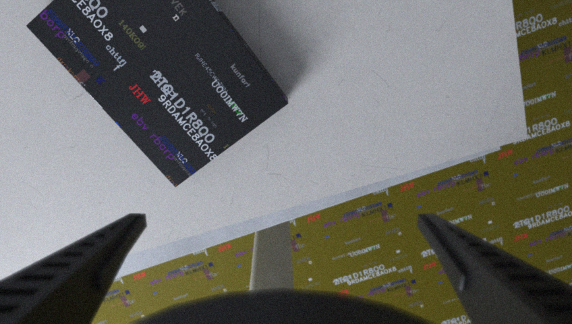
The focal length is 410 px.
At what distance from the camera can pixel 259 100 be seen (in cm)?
35.4

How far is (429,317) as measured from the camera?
62.37 inches

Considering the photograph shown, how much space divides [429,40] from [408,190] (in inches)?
42.95

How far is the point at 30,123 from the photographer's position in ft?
1.256

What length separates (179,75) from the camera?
0.345 m

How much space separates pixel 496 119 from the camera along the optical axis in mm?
391

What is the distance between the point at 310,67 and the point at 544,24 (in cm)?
117.3

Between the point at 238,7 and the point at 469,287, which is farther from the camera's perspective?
the point at 238,7

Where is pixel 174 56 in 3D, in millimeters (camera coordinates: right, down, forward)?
(-92, -87, 340)

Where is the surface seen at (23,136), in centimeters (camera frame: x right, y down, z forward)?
(-24.6, -2.4, 38.7)

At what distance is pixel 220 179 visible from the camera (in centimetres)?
40.6

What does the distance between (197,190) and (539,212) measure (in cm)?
142.3

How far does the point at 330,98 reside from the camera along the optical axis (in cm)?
38.1

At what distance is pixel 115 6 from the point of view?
326 mm

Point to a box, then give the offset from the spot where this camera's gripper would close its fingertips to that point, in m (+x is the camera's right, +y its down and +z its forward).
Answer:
(164,74), offset (-0.101, -0.092, 0.213)

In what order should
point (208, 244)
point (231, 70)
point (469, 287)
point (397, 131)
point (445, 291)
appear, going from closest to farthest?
1. point (469, 287)
2. point (231, 70)
3. point (397, 131)
4. point (208, 244)
5. point (445, 291)

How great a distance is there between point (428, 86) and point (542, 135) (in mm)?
1191
